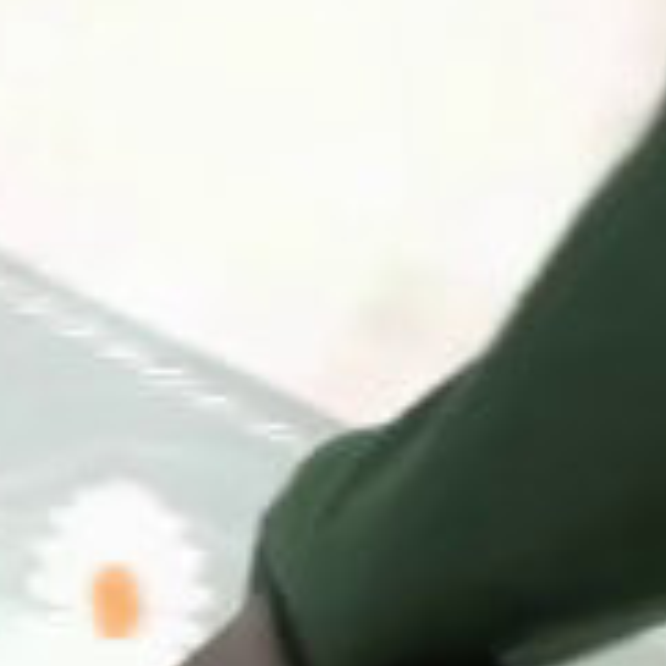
Q: camera to point (85, 630) distance pls
Use cm. No need to be exact. Answer in a sentence.
A: It's 63 cm away.
Q: So how far is point (310, 360) from point (586, 167), in cm? No need to be exact. Answer in a sentence.
A: It comes to 15 cm.
Q: which one closer to camera, point (310, 360) or point (586, 167)? Answer in a sentence.
A: The closer one is point (586, 167).
Q: Please estimate how far point (184, 613) lies from point (68, 294). Use cm. No need to be exact. Tell me briefly.
A: ~17 cm
Q: What distance is there between point (657, 19) and point (85, 630), in cm? No need to be exact. Tell me briefly.
A: ~40 cm
